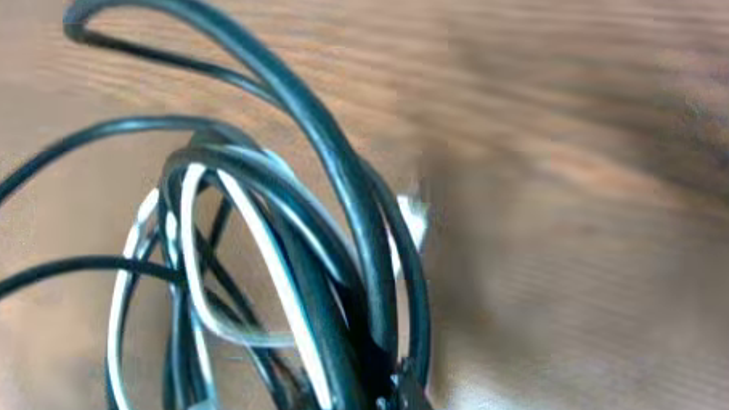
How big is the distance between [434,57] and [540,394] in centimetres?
18.8

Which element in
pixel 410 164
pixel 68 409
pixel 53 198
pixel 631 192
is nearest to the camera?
pixel 631 192

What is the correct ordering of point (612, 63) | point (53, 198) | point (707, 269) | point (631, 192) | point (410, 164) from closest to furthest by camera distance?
1. point (707, 269)
2. point (631, 192)
3. point (612, 63)
4. point (410, 164)
5. point (53, 198)

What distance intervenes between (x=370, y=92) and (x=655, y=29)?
150mm

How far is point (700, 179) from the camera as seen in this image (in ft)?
0.725

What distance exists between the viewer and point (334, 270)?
97mm

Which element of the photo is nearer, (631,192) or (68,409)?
(631,192)

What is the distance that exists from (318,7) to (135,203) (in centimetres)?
20.6

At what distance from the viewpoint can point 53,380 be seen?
39.5 cm

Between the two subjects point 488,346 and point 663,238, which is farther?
point 488,346

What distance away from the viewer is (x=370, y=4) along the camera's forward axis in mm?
341

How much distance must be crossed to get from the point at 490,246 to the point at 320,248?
0.173 metres

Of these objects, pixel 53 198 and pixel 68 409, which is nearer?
pixel 68 409

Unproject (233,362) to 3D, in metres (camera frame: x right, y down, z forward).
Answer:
(-0.080, 0.097, 0.312)

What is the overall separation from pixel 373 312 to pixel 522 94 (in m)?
0.210

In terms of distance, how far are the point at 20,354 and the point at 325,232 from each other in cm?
45.7

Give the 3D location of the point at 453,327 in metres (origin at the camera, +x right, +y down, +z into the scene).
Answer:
(0.043, 0.060, 0.253)

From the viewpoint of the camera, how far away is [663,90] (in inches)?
9.39

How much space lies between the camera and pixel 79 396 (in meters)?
0.374

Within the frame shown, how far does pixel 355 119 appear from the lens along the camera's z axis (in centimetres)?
31.9

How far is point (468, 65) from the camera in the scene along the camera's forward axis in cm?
29.2

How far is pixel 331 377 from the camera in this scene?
8.7 cm

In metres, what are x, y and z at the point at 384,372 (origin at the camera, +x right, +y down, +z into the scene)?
(0.003, 0.029, 0.090)
